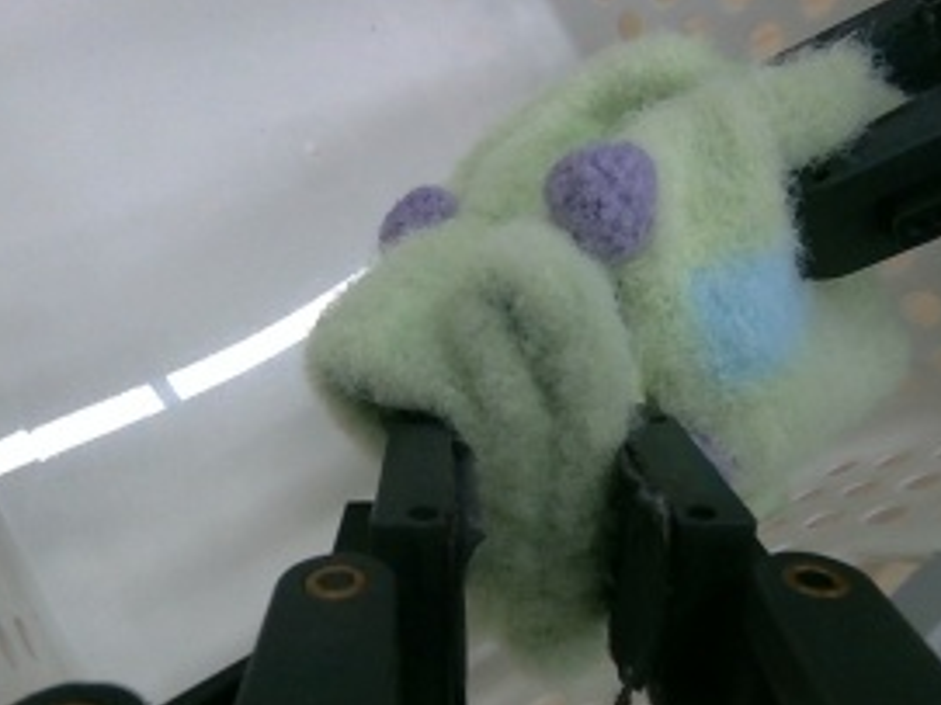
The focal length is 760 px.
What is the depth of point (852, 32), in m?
0.13
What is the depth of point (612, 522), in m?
0.09
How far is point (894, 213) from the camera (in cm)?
10.7
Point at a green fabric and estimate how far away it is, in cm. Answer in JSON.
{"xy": [487, 331], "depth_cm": 8.9}
